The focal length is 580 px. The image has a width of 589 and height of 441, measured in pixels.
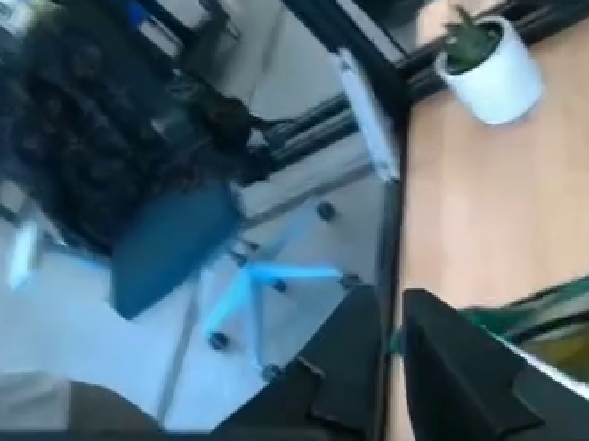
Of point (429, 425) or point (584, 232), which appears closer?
point (429, 425)

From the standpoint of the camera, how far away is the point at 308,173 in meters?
2.38

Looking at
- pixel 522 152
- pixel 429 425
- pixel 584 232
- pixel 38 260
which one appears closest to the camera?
pixel 429 425

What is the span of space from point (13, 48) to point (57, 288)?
236.9 centimetres

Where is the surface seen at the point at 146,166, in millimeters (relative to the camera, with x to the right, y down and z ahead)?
(-458, -171, 1855)

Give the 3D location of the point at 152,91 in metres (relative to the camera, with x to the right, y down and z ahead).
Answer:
(-0.182, -0.167, 0.763)

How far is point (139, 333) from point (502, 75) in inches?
96.27

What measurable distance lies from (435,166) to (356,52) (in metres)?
0.16

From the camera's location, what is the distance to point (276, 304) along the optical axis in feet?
6.70

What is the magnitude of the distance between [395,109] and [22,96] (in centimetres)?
136.3

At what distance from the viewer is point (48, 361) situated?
3.24m

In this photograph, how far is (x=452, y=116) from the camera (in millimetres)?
602

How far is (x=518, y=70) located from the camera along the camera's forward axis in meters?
0.51

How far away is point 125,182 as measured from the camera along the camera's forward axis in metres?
1.86

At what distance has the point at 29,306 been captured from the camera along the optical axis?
12.866ft

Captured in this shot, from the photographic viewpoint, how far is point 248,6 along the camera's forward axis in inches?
164.59

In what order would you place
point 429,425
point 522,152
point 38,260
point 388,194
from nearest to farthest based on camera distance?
1. point 429,425
2. point 522,152
3. point 388,194
4. point 38,260

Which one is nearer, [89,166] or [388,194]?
[388,194]

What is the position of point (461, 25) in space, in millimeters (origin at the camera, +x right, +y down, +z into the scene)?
(157, -182, 526)

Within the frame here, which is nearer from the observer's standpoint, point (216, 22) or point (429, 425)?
point (429, 425)

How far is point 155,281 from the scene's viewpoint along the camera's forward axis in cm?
164.2

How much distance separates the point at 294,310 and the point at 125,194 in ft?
2.18

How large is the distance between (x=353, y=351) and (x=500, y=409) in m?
0.02
